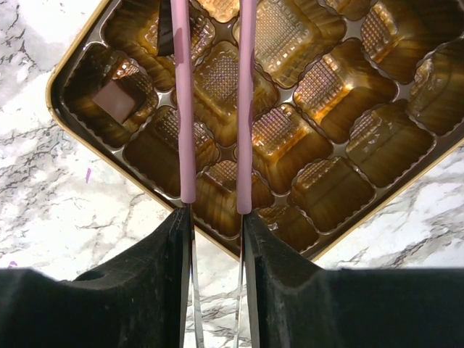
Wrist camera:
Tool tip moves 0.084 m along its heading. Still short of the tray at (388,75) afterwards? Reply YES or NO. NO
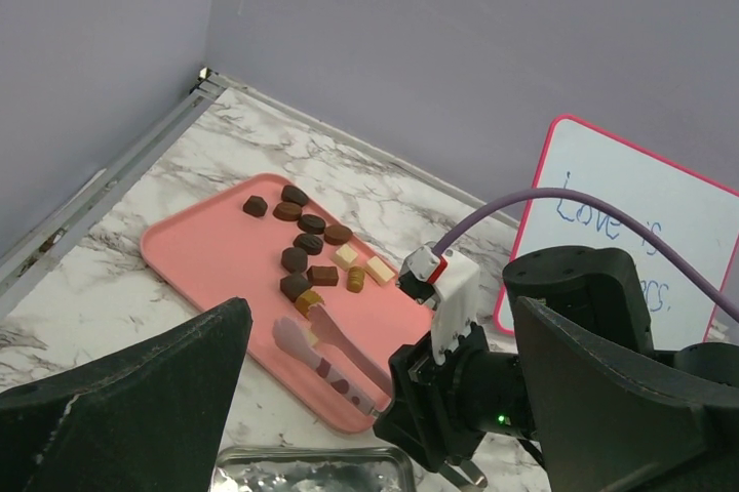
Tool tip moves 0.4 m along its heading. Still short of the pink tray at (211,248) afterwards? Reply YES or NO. NO
